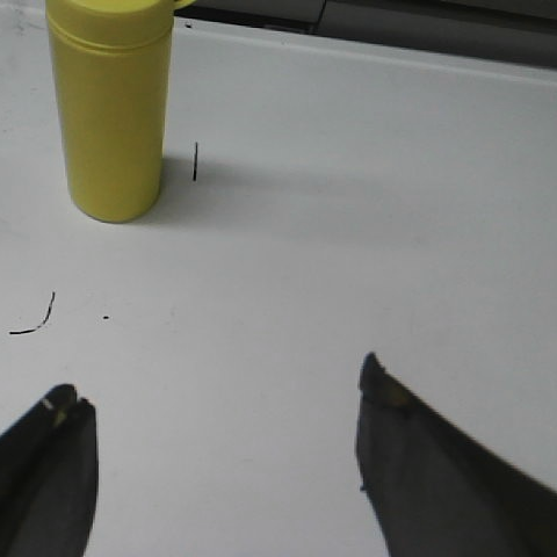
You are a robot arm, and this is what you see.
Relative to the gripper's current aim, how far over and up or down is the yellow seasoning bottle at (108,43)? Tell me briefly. Just 53mm to the left and 74mm up.
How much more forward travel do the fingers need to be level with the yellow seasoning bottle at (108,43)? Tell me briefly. Roughly 191mm.
